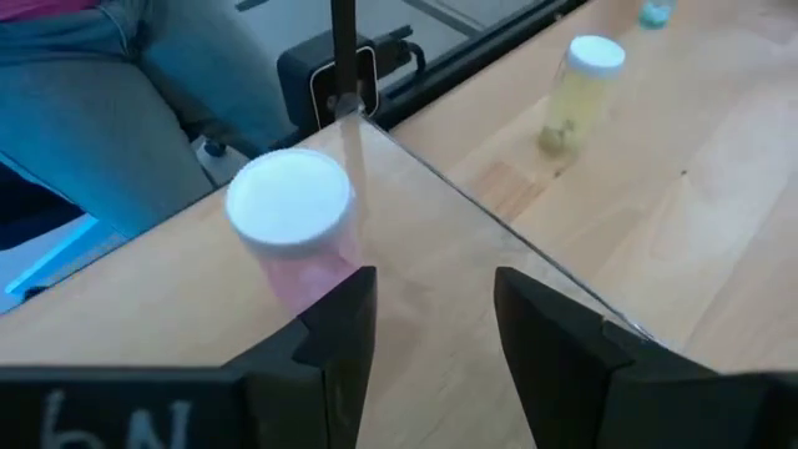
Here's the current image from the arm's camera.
Operator: If a scanner swept across the photo starting from its right edge, which would it reach first, the yellowish bottle at (591, 66) or the pink bottle at (292, 217)?
Robot: the yellowish bottle
Operator: Scanning the photo from left to right, which object comes up first: the pink bottle at (292, 217) or the yellowish bottle at (591, 66)?
Robot: the pink bottle
Operator: Which would a lidar pulse from the camera bounce back from later: the pink bottle at (292, 217) or the yellowish bottle at (591, 66)?
Robot: the yellowish bottle
